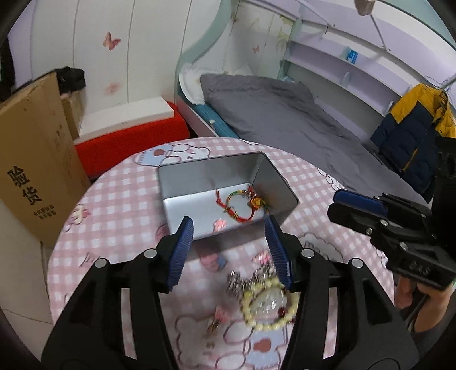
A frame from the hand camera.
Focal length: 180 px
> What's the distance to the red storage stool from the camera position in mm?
824
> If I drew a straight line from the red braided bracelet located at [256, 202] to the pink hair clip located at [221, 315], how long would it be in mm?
159
